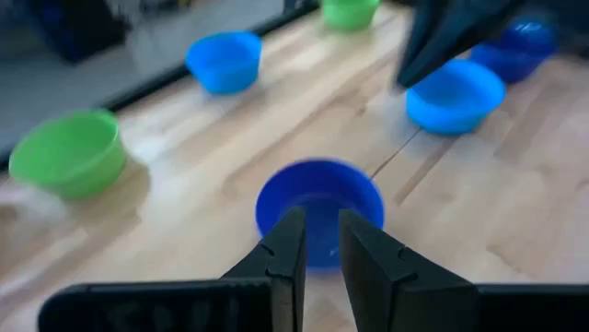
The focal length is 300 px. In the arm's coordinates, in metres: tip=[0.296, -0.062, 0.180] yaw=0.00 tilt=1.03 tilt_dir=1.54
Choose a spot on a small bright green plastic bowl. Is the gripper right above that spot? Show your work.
Small bright green plastic bowl: at (68, 158)
Spot straight below the gripper: (300, 326)
Error right in the picture ≈ -0.305 m
Error up in the picture ≈ 0.202 m
Picture right, in the arm's axes = (cos(yaw), sin(yaw)) = (cos(0.00), sin(0.00)) = (1.000, 0.000)
Picture up, in the arm's axes = (-sin(yaw), cos(yaw)) = (0.000, 1.000)
Move = error right * picture right + error up * picture up = -0.305 * (1.000, 0.000) + 0.202 * (0.000, 1.000) = (-0.305, 0.202) m
Goal = tip + move = (0.296, -0.062) + (-0.305, 0.202) = (-0.009, 0.140) m
Length of the move = sqrt((-0.305)^2 + 0.202^2) = 0.366 m
Lined up (within 0.02 m)? 0.366 >= 0.02, so no
